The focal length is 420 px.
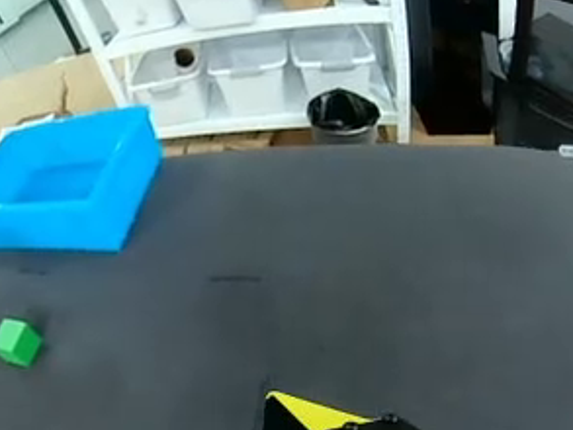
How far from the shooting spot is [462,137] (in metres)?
1.638

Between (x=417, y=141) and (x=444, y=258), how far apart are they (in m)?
1.411

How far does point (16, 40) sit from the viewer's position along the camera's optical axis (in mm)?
2973

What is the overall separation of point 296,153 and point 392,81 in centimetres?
123.4

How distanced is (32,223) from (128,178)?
4.32 inches

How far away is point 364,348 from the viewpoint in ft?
0.938

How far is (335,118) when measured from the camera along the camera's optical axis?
1.459 m

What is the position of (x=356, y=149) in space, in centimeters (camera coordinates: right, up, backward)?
(8.0, 7.1, -44.9)

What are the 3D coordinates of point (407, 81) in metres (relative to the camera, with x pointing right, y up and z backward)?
(0.474, 0.477, -1.424)

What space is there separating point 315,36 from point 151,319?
147.8 cm

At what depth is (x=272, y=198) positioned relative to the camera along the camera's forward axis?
1.337 ft

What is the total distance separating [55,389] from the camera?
0.272m

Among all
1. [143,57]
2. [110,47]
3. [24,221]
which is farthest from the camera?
[143,57]

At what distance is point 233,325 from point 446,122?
1.588 m

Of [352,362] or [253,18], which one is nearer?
[352,362]

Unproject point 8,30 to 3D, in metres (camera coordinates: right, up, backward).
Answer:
(-2.345, 1.816, -2.905)

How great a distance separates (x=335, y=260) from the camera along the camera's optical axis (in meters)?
0.346

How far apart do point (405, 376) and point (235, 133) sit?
5.045ft

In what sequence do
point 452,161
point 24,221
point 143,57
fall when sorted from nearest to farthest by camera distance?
point 24,221, point 452,161, point 143,57

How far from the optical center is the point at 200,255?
0.365 m

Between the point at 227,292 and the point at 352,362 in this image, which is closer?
the point at 352,362

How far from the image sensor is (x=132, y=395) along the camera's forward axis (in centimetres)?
26.9

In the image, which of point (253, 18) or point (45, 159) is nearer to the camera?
point (45, 159)
